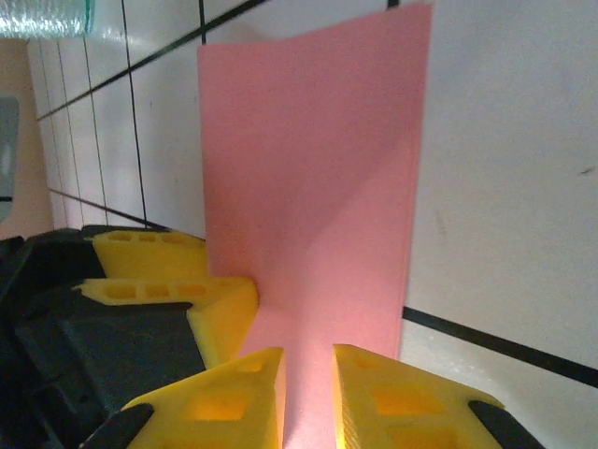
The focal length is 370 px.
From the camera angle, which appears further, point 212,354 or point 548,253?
point 212,354

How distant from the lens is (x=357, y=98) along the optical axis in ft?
0.35

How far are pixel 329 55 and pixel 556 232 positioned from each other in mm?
78

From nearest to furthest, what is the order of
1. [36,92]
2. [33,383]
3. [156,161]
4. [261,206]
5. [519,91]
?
1. [519,91]
2. [33,383]
3. [261,206]
4. [156,161]
5. [36,92]

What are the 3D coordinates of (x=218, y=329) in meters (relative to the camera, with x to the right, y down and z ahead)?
(-0.028, 0.035, 0.127)

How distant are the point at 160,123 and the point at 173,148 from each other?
0.067 ft

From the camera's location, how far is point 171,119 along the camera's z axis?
0.20 metres

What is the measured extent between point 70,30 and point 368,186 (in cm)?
28.7

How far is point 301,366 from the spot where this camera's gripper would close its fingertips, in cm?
5.7

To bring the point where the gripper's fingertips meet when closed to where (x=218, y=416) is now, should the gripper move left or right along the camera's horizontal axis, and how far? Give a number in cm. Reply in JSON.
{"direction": "left", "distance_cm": 1.8}

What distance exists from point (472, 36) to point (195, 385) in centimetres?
9.4

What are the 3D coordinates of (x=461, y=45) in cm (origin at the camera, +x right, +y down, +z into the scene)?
(3.7, -4.1, 8.3)

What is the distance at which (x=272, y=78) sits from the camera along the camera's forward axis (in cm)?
13.2

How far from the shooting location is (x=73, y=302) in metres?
0.11

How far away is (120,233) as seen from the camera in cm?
17.0

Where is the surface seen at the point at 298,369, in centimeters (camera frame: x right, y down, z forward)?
(0.0, 5.6, 14.8)

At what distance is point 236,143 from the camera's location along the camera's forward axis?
155mm

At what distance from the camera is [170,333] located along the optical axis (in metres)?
0.12

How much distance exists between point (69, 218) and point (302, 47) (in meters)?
0.46

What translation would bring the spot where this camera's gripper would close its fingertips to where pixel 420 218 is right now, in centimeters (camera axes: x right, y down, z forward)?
(3.0, -3.7, 0.4)

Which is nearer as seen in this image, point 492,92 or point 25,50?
point 492,92

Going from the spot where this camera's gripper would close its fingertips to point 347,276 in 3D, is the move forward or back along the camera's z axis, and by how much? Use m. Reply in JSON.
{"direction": "forward", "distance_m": 0.027}

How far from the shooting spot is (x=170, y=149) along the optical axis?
20.7cm

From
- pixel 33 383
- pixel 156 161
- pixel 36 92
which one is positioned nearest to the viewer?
pixel 33 383

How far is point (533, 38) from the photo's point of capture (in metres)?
0.07

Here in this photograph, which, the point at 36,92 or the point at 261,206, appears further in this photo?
the point at 36,92

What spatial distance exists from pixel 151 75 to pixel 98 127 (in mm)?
129
